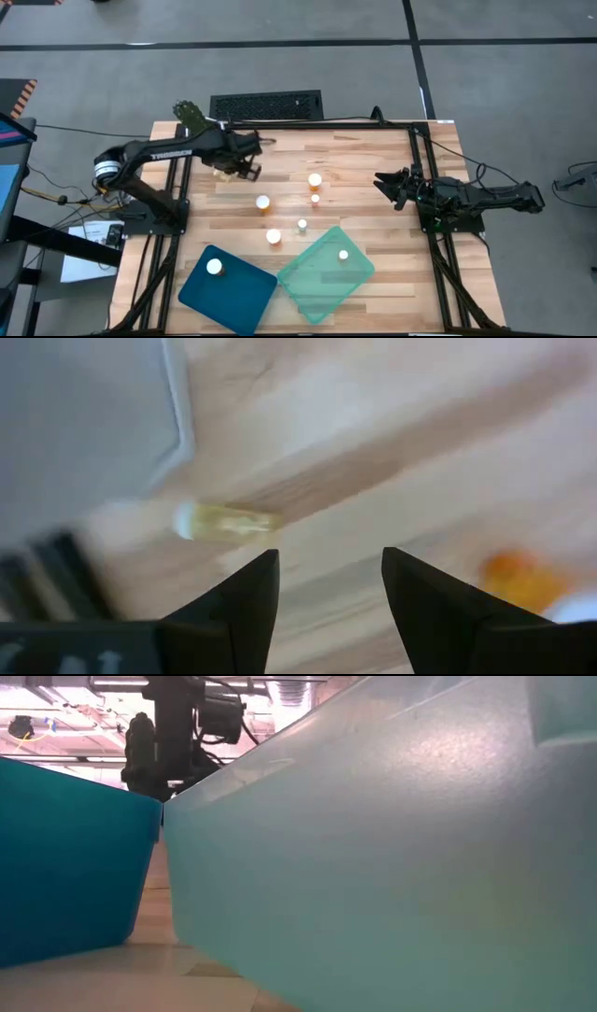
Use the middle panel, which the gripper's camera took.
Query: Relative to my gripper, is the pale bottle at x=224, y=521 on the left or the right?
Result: I'd say left.
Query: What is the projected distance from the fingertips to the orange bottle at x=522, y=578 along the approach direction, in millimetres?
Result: Around 84 millimetres to go.
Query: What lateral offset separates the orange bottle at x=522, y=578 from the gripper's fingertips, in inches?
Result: 5.7 inches right to line up with the orange bottle at x=522, y=578.
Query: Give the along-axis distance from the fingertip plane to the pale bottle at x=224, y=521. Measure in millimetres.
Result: 112 millimetres more.
